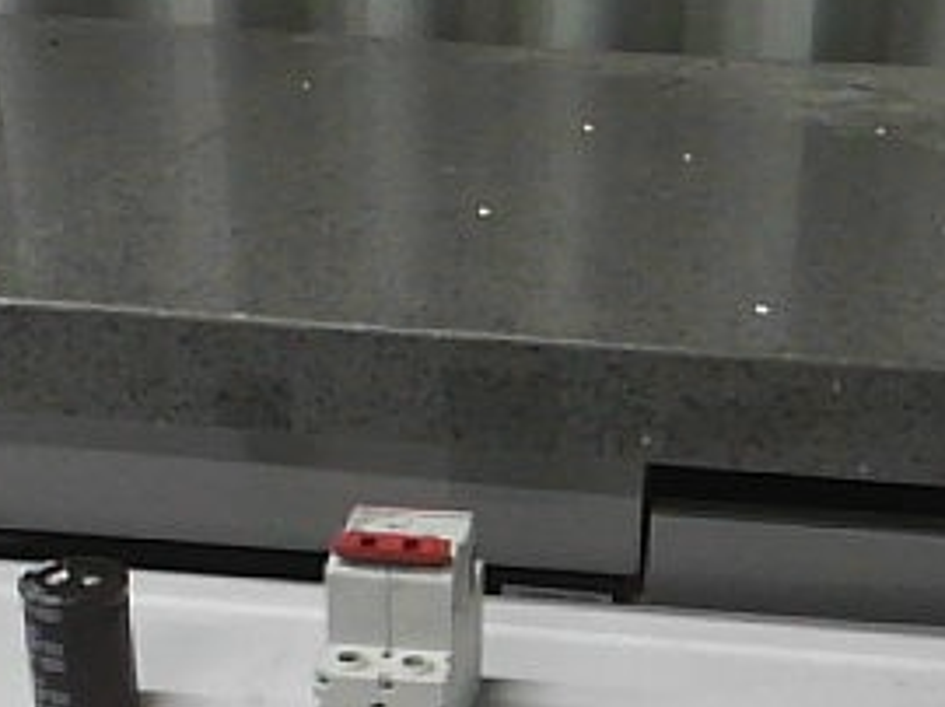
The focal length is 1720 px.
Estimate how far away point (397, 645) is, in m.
0.48
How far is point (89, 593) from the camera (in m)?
0.49
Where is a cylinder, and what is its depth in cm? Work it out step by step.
Position in the image: (71, 596)
Edges: (28, 652), (129, 643)
Apparent size = √((129 − 28)² + (652 − 643)²) = 101 px
Real size ≈ 2.8 cm
Depth = focal length × real size ÷ apparent size = 1720 × 2.8 ÷ 101 = 47.7 cm
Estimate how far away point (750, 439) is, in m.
0.56
